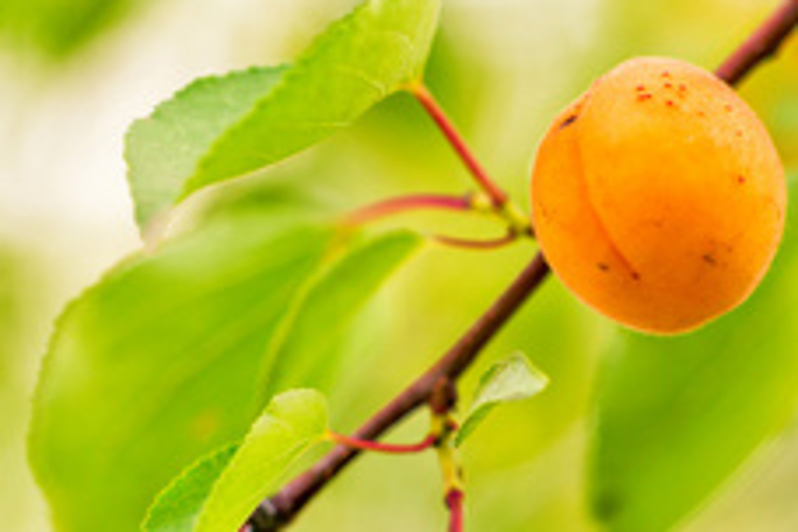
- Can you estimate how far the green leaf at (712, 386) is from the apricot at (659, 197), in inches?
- Approx. 3.4 in
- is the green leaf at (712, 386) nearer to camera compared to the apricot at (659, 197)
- No
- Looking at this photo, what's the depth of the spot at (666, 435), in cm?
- Approx. 40.1 cm
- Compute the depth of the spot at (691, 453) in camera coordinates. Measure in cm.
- Approx. 40.1 cm
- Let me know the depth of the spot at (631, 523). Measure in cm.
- Approx. 40.1 cm
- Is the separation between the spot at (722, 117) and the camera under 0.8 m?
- Yes
